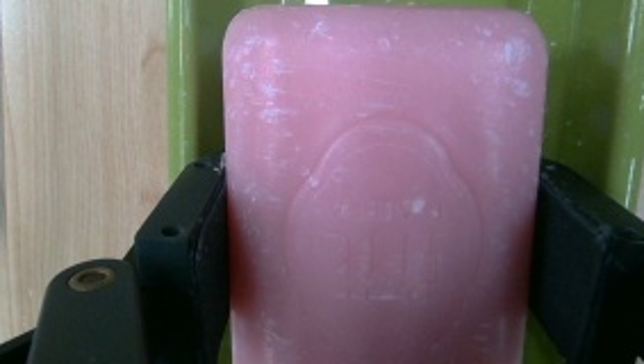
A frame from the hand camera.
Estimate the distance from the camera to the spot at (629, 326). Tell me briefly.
70 mm from the camera.
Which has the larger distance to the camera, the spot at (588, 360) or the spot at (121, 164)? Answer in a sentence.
The more distant is the spot at (121, 164).
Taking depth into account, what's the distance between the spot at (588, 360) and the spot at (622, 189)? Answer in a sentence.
My estimate is 33 mm.
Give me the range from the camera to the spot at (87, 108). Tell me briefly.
Approximately 144 mm.
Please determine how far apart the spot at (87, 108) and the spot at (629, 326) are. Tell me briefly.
Around 141 mm.
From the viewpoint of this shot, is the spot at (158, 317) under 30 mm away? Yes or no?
no
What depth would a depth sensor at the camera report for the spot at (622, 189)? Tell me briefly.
Approximately 88 mm.
